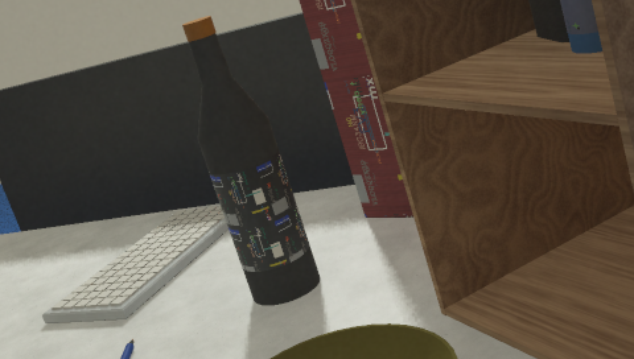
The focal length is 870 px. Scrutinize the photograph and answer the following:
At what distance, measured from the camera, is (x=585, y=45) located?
0.645m

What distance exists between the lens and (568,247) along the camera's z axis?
2.704 ft

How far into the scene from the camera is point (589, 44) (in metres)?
0.642

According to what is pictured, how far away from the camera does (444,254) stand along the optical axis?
2.542 ft

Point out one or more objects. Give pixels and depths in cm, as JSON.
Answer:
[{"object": "keyboard", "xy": [141, 268], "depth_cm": 109.6}, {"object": "bottle", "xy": [250, 178], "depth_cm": 87.3}]

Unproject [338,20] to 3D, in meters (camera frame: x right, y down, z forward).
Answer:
(0.024, -0.179, 0.978)

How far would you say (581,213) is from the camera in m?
0.840

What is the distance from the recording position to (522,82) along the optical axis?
62.4 centimetres

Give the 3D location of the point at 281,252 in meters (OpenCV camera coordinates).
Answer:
(-0.036, 0.075, 0.898)

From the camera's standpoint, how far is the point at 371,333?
722mm

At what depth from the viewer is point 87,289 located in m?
1.082
